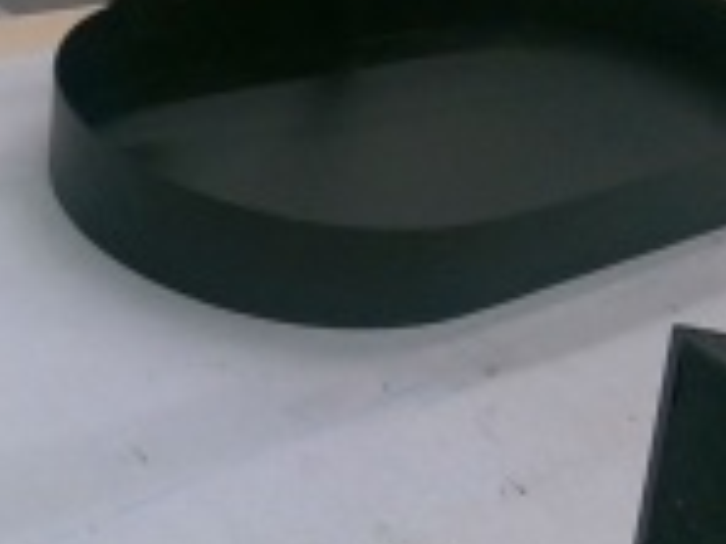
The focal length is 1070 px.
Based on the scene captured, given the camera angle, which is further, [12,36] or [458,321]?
[12,36]

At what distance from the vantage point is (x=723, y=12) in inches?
18.19

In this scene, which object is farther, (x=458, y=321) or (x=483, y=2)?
(x=483, y=2)

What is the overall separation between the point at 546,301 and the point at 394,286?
0.056 meters

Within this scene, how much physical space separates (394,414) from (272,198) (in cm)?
9.8

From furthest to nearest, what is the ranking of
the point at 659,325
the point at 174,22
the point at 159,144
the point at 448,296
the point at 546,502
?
1. the point at 174,22
2. the point at 159,144
3. the point at 659,325
4. the point at 448,296
5. the point at 546,502

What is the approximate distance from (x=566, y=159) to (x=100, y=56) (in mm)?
165

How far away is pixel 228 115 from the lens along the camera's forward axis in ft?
1.195

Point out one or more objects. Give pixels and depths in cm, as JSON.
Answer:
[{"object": "tray", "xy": [448, 257], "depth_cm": 27.7}]

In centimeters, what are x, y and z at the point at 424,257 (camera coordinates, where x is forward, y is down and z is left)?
(27.2, -0.3, -1.4)

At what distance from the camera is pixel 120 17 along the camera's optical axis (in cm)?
34.1

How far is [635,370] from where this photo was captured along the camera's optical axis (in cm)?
29.1

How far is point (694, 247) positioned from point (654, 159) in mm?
61

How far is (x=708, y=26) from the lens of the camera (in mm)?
465

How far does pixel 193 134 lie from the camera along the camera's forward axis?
34.8cm

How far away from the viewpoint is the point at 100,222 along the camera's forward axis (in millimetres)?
279

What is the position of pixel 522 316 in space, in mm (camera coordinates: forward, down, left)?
(301, 13, -42)

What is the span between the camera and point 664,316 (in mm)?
316
